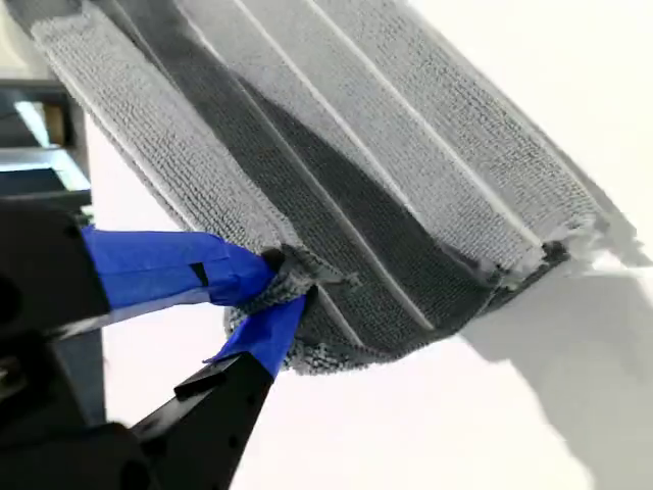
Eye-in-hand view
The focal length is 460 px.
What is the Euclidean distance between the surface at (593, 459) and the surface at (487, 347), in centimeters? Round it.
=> 5 centimeters.
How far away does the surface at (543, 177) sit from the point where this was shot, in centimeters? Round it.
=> 15 centimeters.
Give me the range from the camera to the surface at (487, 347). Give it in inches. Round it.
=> 8 inches.
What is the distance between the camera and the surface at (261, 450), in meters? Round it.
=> 0.34 meters.
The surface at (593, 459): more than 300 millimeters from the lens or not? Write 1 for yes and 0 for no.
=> 0
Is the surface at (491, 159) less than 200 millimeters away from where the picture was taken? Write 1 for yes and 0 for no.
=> 1
